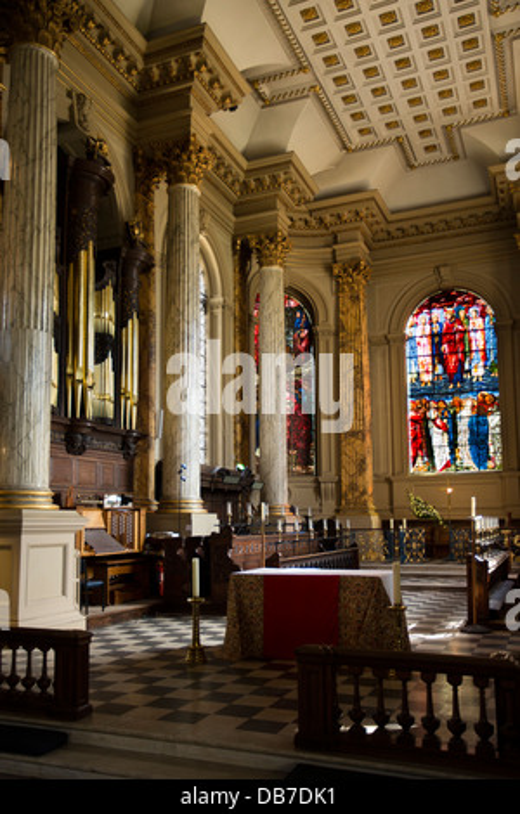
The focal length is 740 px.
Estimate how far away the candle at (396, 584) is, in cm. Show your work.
Endpoints: (396, 561), (397, 605)
Physical span ≈ 28.6 cm
Span in pixels = √((397 − 396)² + (605 − 561)²) = 44 px
Depth = focal length × physical span ÷ span in pixels = 740 × 28.6 ÷ 44 = 481.0 cm
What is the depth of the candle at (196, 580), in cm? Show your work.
Endpoints: (196, 557), (196, 598)
Physical span ≈ 31.3 cm
Span in pixels = 598 − 557 = 41 px
Depth = focal length × physical span ÷ span in pixels = 740 × 31.3 ÷ 41 = 564.9 cm
